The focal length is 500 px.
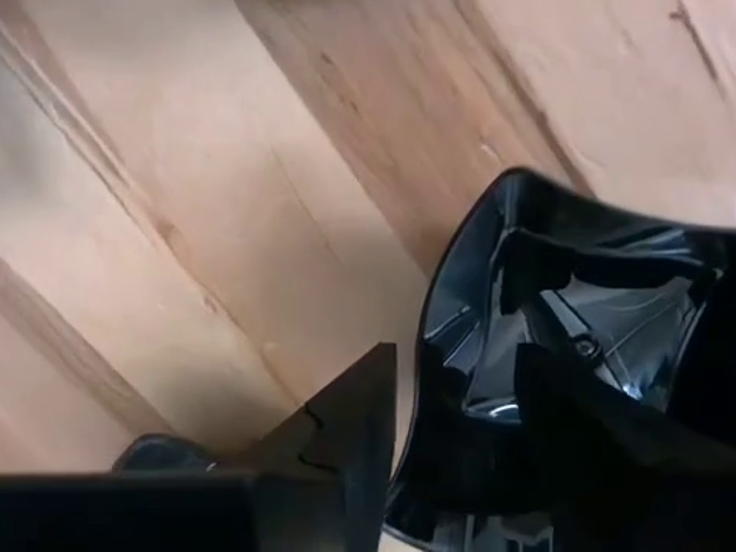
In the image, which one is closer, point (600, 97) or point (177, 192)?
point (600, 97)

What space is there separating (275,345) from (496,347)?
0.060 m

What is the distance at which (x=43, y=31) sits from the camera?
11.2 cm

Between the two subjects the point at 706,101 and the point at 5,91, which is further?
the point at 5,91

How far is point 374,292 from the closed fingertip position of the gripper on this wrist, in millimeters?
30

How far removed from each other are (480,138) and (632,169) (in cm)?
3.5

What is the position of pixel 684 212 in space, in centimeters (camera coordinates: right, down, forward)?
(7.3, -1.5, 10.7)

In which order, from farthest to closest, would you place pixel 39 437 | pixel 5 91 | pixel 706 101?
1. pixel 39 437
2. pixel 5 91
3. pixel 706 101

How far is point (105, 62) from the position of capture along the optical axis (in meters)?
0.113

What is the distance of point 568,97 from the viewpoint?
4.00 inches

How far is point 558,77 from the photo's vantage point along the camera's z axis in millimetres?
101

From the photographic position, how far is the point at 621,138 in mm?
103

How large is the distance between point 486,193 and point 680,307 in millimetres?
47

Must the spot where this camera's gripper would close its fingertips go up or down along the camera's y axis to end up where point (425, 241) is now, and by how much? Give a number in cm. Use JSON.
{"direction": "up", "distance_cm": 2.7}

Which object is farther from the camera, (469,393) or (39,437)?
(39,437)

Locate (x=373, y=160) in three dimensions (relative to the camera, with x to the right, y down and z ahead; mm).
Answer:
(2, -26, 113)

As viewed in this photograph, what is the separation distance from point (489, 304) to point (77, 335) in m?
0.111

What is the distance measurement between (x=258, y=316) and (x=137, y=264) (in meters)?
0.033

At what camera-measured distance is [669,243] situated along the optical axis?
9.5 cm

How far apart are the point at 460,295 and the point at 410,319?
2.8cm

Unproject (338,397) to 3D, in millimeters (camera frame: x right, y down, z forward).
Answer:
(-4, 19, 78)

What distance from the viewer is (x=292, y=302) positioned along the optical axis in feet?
0.423

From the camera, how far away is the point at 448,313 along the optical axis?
10.0cm

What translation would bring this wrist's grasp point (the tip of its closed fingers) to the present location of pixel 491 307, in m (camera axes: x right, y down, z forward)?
(0.005, -0.012, -0.006)

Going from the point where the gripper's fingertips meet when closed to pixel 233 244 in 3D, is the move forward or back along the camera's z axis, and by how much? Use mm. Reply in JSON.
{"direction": "forward", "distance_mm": 18}

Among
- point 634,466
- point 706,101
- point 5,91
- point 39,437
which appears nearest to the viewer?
point 634,466

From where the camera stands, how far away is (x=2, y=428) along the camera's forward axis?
158 mm
